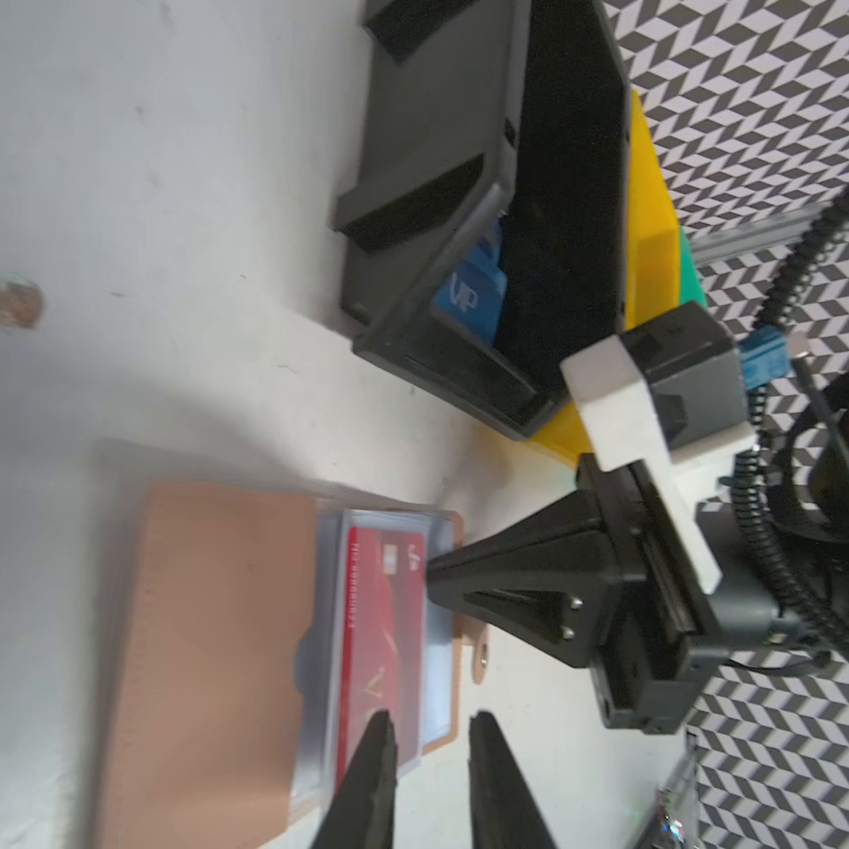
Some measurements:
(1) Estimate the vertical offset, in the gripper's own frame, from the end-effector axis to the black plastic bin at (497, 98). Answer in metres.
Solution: Shift 0.113 metres up.
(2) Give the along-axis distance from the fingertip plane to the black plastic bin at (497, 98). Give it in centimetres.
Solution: About 11.4 centimetres along the axis.
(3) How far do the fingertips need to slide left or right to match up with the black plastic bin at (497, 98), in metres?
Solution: My estimate is 0.028 metres to the right.
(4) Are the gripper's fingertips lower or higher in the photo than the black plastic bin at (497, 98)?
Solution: In the photo, the gripper's fingertips appear lower than the black plastic bin at (497, 98).
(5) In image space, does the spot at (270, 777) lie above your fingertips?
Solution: No.
